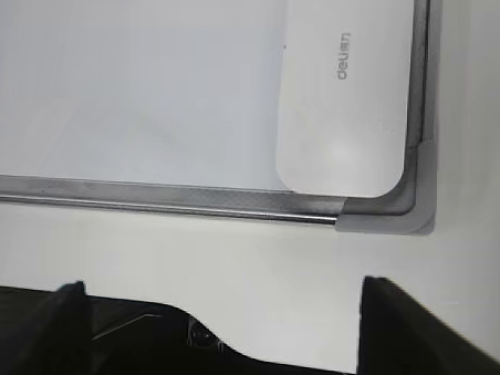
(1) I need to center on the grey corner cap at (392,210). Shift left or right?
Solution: Right
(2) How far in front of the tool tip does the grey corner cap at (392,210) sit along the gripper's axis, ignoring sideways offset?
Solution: 0.135 metres
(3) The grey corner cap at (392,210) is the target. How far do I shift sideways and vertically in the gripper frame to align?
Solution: 0.085 metres to the right and 0.039 metres down
